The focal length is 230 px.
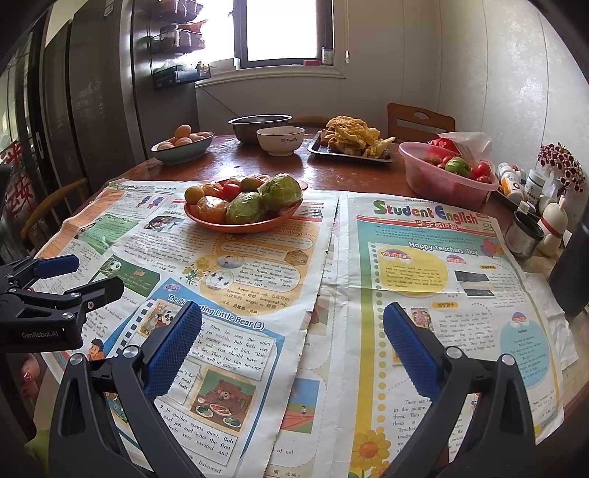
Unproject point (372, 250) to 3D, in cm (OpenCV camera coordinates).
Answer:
(8.9, 0.9, 23.8)

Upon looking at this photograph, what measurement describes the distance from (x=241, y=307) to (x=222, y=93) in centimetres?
140.5

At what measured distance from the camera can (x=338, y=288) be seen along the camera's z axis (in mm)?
201

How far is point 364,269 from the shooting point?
0.715ft

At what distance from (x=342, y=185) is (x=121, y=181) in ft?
1.662

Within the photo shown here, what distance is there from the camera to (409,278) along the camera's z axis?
0.678 ft

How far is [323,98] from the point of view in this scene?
1.125 m

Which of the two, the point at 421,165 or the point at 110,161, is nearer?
the point at 421,165

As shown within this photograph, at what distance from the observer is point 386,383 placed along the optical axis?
128 millimetres

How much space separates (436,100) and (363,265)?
1.487 m

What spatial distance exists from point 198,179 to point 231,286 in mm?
298

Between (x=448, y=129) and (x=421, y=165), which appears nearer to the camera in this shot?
(x=421, y=165)

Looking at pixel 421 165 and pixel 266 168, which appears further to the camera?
pixel 266 168

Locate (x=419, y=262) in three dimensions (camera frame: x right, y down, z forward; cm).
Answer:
(14.3, 2.3, 22.3)

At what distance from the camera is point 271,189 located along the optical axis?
0.812 ft

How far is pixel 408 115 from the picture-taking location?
948 millimetres

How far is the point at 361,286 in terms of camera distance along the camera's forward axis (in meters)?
0.202

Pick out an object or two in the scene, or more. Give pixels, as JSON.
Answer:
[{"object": "fridge", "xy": [96, 92]}]
